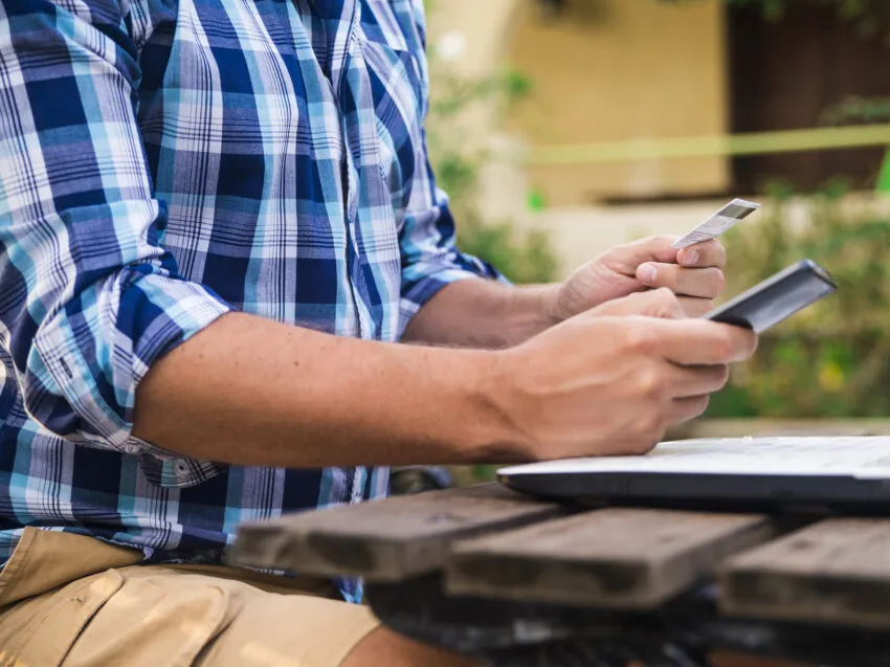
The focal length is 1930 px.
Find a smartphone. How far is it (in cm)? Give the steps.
Position in the image: (776, 297)
Edge pixels: (705, 317), (830, 275)
Span in pixels = sqrt((830 - 705)**2 + (317 - 275)**2) = 132 px
Physical span ~ 6.9 cm
Depth = focal length * physical span / span in pixels = 1930 * 6.9 / 132 = 100.9 cm
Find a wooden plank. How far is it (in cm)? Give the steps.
Position in the image: (603, 557)
Edge pixels: (448, 573), (773, 531)
Span in pixels = sqrt((773 - 448)**2 + (573 - 531)**2) = 328 px
Physical span ~ 14.1 cm
Depth = focal length * physical span / span in pixels = 1930 * 14.1 / 328 = 83.0 cm
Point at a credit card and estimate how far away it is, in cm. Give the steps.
Position in the image: (717, 222)
Edge pixels: (674, 248), (754, 202)
Span in pixels = sqrt((754 - 674)**2 + (248 - 202)**2) = 92 px
Physical span ~ 5.4 cm
Depth = focal length * physical span / span in pixels = 1930 * 5.4 / 92 = 113.3 cm
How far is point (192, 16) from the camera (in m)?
1.157
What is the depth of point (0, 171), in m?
1.056
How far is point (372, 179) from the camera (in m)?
1.302
